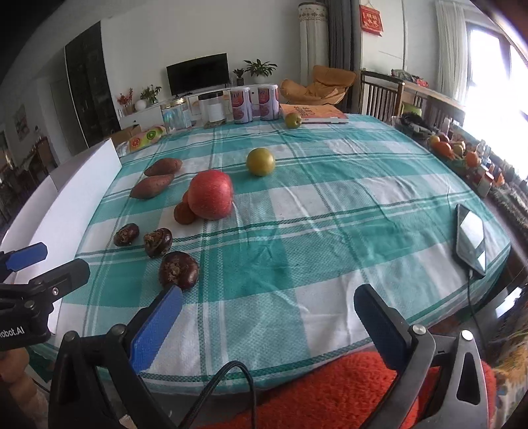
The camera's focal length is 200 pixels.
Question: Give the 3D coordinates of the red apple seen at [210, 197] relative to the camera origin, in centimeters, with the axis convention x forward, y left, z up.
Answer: (23.8, 6.9, 3.6)

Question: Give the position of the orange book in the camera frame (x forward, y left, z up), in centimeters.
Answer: (56.8, -19.0, 36.7)

